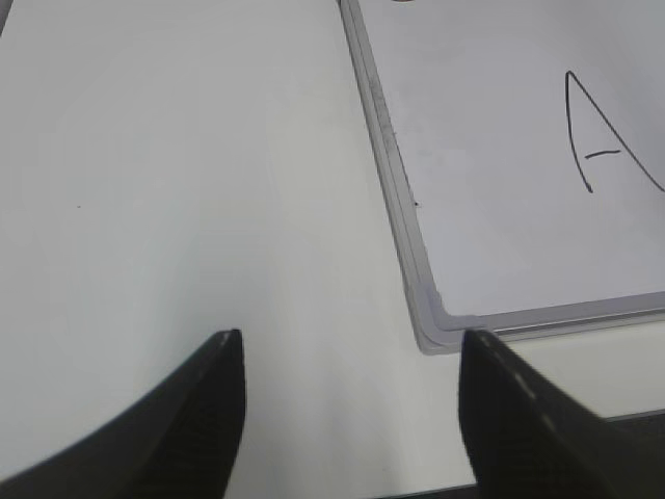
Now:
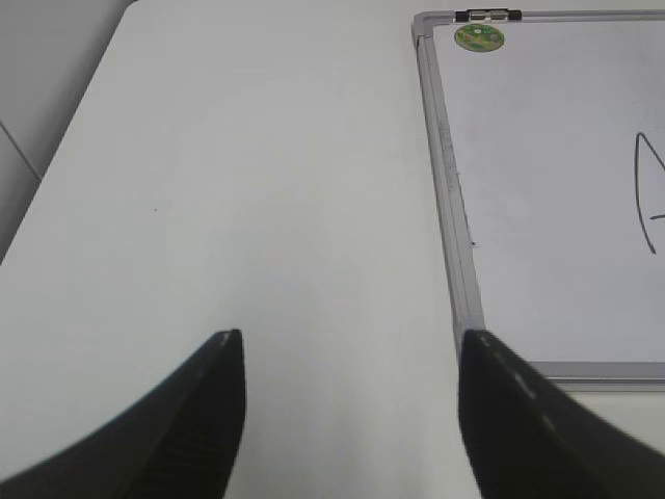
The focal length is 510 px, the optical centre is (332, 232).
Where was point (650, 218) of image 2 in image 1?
[585, 157]
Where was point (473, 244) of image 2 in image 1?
[416, 205]
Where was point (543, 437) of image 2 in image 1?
on the gripper
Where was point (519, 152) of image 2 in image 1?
[452, 103]
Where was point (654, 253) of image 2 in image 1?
[591, 192]
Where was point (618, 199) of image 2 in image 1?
[553, 141]
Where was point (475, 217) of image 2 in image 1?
[415, 176]
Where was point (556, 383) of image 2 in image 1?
[508, 333]
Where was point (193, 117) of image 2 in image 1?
[107, 99]
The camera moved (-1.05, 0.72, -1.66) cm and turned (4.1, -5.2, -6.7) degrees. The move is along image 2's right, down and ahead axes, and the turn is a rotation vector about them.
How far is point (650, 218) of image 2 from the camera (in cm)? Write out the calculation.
Match in image 1: (585, 157)
Lens distortion: small
Without the rotation = (585, 157) rotated by (-4.1, 5.2, 6.7) degrees = (649, 225)
Parallax in y = 225 - 218 = 7 px, too small to triangulate
Estimated depth ≈ 43.4 cm
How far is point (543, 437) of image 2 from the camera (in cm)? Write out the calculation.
Match in image 1: it moves with the camera, so can't triangulate
Estimated depth ≈ 7.6 cm
